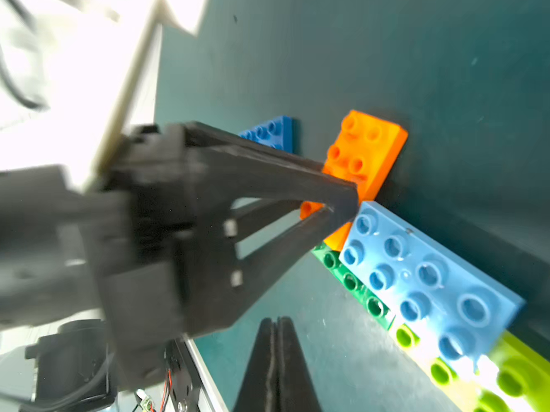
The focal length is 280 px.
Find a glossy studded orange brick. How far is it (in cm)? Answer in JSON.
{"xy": [364, 152], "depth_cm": 14.2}
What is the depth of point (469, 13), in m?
0.121
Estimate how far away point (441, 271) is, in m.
0.104
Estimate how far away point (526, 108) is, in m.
0.104
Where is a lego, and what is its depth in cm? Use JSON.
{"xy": [452, 304], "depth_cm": 10.2}
